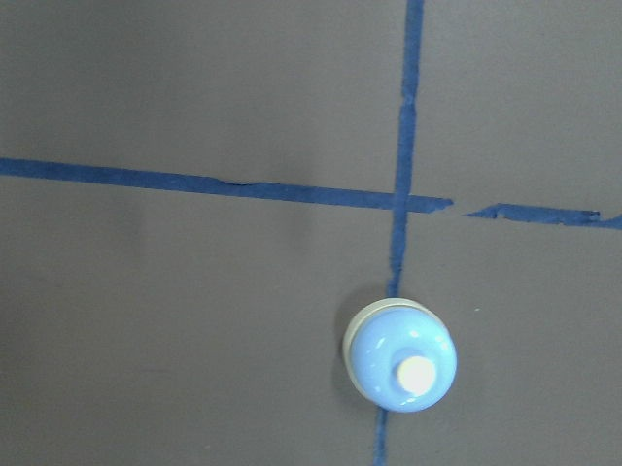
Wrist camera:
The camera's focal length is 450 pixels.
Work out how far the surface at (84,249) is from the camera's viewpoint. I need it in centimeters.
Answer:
26.4 centimeters
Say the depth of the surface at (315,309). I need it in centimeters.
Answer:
27.4 centimeters
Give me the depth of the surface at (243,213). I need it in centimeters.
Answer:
26.7 centimeters
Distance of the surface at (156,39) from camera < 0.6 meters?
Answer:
yes
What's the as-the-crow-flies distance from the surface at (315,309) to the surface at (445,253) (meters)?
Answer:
0.086 meters
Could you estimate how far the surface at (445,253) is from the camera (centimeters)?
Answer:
27.5 centimeters
